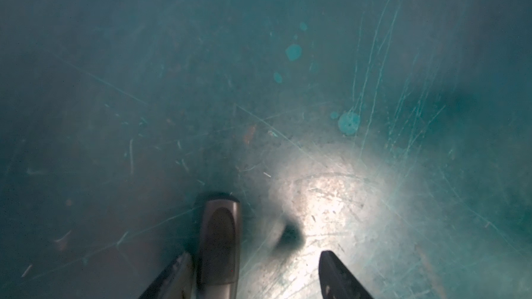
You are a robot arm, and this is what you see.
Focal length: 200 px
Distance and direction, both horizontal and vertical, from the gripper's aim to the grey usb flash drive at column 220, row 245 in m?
left: 0.017, up: 0.005
